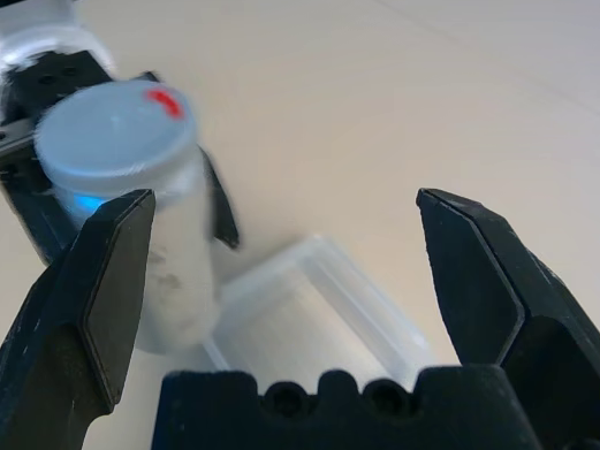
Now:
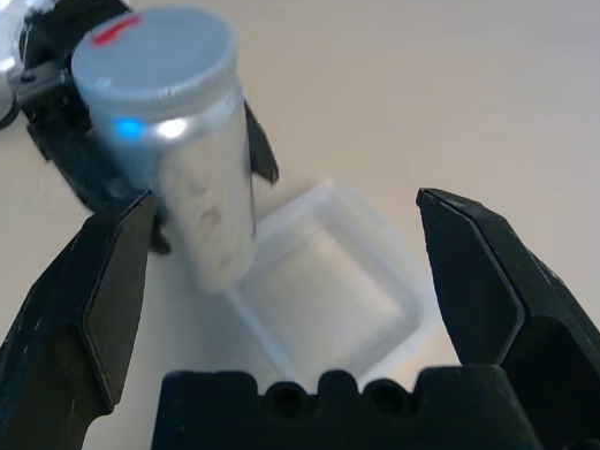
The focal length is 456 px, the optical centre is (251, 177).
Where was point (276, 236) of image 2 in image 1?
[261, 286]
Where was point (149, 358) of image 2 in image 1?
[124, 411]
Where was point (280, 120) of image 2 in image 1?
[271, 165]
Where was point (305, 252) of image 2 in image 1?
[289, 304]
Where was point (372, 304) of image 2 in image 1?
[354, 362]
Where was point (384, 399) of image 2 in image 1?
on the gripper
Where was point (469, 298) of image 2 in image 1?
on the gripper
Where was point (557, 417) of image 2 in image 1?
on the gripper
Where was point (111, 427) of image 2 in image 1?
out of view
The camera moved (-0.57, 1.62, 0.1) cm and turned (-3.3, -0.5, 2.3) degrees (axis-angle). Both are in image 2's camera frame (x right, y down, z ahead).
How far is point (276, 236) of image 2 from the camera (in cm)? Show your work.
Match in image 1: (261, 286)
Lens distortion: small
With the camera's turn undone = (261, 286) rotated by (3.3, 0.5, -2.3) degrees = (269, 258)
Parallax in y = 258 − 236 = 22 px
Pixels from centre = 258 − 177 = 81 px
Depth = (focal length × move down − pixels from centre × move ahead) ÷ parallax = (456 × 1.62 − 81 × 0.1) ÷ 22 = (738.72 − 8.1) ÷ 22 = 730.62 ÷ 22 = 33.2 cm
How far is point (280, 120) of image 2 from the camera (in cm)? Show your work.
Match in image 1: (271, 165)
Lens distortion: small
With the camera's turn undone = (271, 165) rotated by (3.3, 0.5, -2.3) degrees = (274, 138)
Parallax in y = 138 − 120 = 18 px
Pixels from centre = 138 − 177 = -39 px
Depth = (focal length × move down − pixels from centre × move ahead) ÷ parallax = (456 × 1.62 − (-39) × 0.1) ÷ 18 = (738.72 − (-3.9)) ÷ 18 = 742.62 ÷ 18 = 41.3 cm
